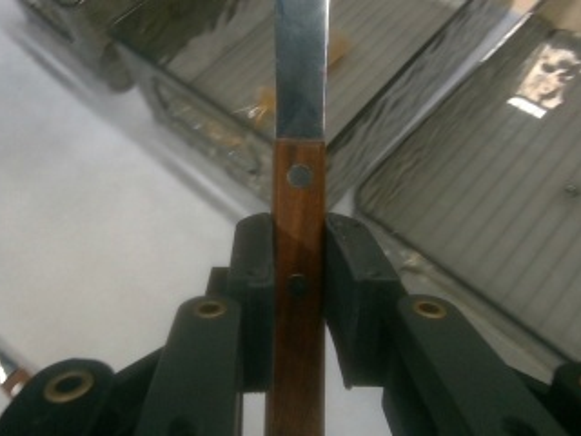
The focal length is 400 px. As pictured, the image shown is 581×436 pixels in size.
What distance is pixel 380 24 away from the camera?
31.6 centimetres

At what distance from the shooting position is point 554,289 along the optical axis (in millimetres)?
224

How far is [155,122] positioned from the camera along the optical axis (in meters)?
0.28

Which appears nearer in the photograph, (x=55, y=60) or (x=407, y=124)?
(x=407, y=124)

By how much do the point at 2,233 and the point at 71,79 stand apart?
0.14 metres

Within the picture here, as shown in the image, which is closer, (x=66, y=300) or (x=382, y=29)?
(x=66, y=300)

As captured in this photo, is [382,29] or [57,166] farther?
[382,29]

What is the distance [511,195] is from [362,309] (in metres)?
0.22

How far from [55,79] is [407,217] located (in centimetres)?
29.1

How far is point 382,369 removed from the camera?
0.07 meters

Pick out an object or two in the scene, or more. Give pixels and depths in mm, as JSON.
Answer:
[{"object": "knife", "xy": [300, 109], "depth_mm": 85}]

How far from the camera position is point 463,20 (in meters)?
0.23

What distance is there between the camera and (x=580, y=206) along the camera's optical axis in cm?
24.5

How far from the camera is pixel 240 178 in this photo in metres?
0.25

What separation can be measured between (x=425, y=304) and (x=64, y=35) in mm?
317

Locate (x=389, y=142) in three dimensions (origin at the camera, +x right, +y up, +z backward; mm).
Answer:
(65, 50, -265)

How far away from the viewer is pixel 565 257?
0.762ft

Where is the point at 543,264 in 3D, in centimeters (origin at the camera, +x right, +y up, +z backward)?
(14.2, -2.6, -23.1)
